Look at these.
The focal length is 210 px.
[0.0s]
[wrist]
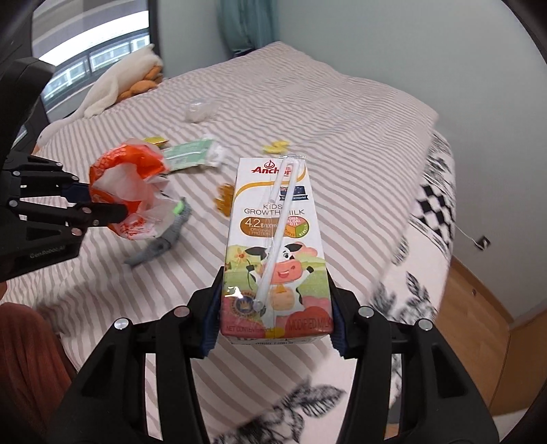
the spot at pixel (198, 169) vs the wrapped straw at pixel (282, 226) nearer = the wrapped straw at pixel (282, 226)
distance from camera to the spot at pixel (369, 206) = 32 centimeters
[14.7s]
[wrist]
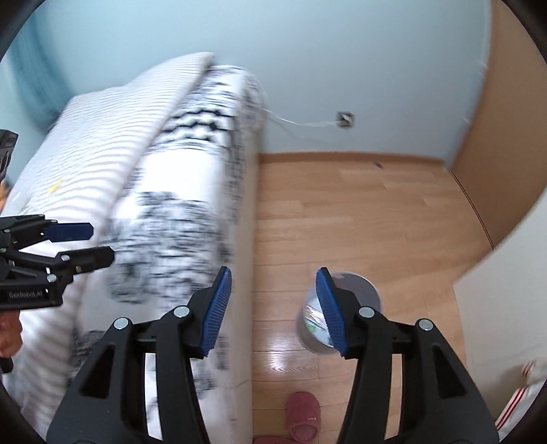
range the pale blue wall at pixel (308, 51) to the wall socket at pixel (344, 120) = 45 centimeters
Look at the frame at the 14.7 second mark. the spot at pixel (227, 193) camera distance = 39 centimeters
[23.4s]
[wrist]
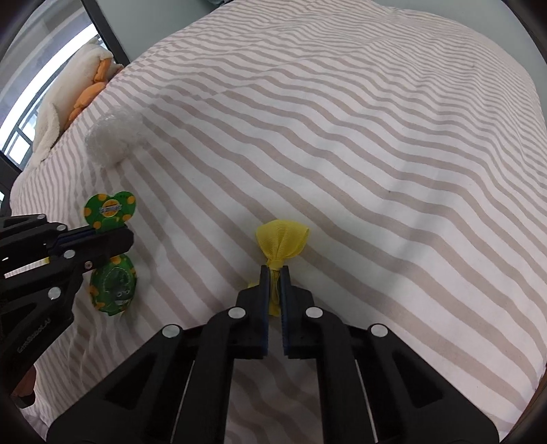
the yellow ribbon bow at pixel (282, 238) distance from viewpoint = 12 centimeters
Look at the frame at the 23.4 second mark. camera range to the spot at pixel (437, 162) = 13 centimeters
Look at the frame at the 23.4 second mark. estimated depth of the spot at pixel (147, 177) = 19 centimeters
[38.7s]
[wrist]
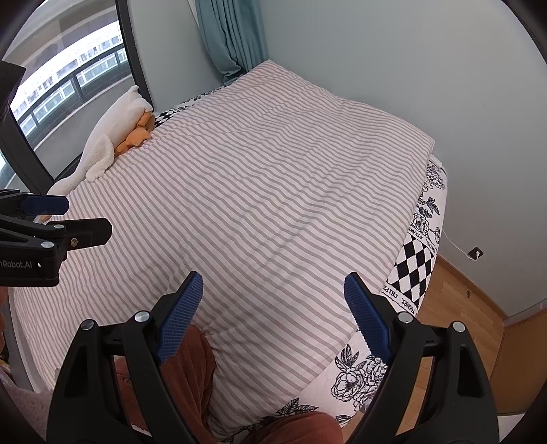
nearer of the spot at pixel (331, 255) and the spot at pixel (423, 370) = the spot at pixel (331, 255)
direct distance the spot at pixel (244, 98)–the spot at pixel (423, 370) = 177 centimeters
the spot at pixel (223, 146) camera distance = 71 centimeters
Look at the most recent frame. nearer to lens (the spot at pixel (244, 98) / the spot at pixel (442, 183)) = the spot at pixel (442, 183)
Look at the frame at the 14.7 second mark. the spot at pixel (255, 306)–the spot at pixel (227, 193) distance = 54 centimeters
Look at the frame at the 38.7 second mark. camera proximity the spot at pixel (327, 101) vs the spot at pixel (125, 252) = the spot at pixel (125, 252)
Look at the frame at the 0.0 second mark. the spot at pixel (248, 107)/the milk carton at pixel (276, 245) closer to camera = the milk carton at pixel (276, 245)
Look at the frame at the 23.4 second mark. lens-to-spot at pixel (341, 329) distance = 6 centimeters
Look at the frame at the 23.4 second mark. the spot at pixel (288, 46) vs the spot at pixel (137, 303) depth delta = 13 centimeters
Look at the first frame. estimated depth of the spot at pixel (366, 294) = 26 centimeters
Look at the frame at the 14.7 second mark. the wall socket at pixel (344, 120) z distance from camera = 104 centimeters
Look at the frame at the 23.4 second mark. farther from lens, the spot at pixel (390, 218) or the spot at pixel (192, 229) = the spot at pixel (192, 229)
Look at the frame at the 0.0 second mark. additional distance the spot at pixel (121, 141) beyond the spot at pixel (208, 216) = 13 centimeters
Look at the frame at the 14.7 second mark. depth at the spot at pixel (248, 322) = 63 centimeters
